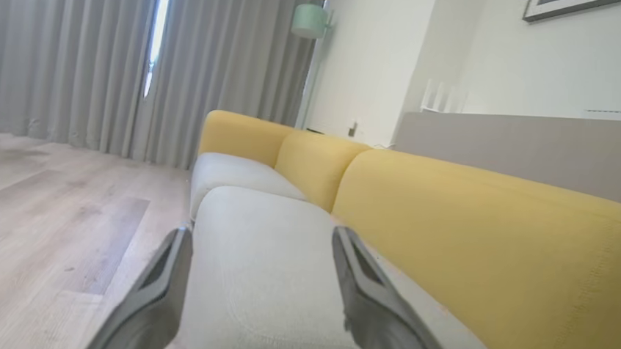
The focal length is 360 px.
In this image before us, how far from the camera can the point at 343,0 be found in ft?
10.729

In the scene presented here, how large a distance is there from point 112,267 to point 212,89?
251.8cm

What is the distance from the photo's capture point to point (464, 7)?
1973 millimetres

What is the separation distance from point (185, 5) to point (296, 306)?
11.028ft

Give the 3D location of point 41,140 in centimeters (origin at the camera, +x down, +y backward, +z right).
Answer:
(-33.3, -300.6, -246.9)

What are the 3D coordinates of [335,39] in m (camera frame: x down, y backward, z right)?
(-1.133, -3.202, 0.192)

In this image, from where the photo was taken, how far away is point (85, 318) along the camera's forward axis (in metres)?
0.894

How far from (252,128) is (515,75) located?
1690mm

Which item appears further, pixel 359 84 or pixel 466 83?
pixel 359 84

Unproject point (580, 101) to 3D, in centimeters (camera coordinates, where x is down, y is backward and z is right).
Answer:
(-25.5, -140.8, 94.9)

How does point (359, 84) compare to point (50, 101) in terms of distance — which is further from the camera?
point (50, 101)

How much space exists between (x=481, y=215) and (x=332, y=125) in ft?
6.386

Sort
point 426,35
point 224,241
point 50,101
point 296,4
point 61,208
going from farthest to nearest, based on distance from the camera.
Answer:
1. point 296,4
2. point 50,101
3. point 426,35
4. point 61,208
5. point 224,241

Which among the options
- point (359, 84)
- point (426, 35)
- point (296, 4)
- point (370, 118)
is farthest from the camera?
point (296, 4)

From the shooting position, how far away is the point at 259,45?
11.560 ft

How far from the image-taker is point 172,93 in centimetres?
333.4

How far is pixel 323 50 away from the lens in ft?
11.290

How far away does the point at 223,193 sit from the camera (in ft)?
4.532

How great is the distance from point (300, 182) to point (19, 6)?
2922mm

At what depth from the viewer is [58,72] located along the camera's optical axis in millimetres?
2984

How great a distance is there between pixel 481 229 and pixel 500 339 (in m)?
0.253

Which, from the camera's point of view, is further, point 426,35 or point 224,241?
point 426,35

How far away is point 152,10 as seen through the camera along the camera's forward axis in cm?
317.0
